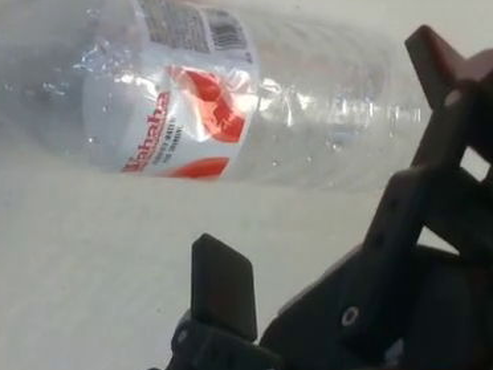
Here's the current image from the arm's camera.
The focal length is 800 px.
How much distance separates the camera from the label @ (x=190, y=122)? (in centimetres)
Close to 30.1 cm.
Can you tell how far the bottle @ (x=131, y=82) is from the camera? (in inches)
11.2 in from the camera.
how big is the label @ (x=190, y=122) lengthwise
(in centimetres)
Roughly 6.5 cm at its longest.
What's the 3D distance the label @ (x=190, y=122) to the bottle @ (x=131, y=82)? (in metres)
roughly 0.028 m
